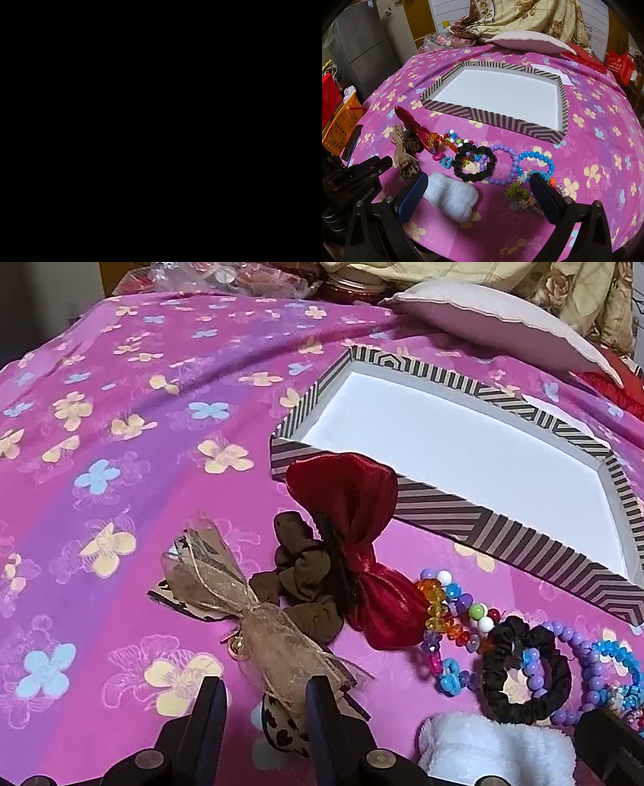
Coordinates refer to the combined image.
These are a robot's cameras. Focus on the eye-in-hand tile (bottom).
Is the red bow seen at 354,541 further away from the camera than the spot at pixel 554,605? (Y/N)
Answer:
N.
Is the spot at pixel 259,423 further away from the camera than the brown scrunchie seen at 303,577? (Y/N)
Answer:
Y.
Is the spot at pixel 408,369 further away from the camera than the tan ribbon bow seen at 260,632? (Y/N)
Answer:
Y.
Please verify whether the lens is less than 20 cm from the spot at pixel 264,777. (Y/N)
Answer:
Y.
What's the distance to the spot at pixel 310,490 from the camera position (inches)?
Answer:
About 6.1 in.
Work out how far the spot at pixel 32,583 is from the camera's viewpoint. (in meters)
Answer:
About 0.191 m.
